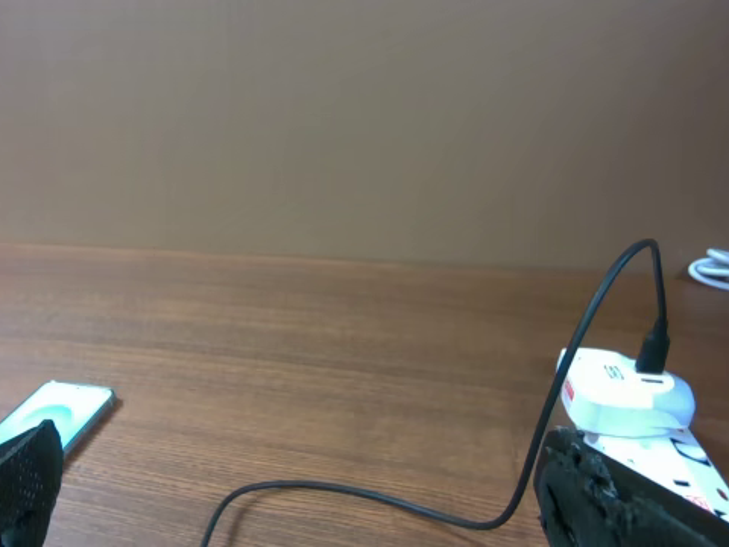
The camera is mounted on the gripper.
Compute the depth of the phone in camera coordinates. 15.2 inches
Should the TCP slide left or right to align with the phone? left
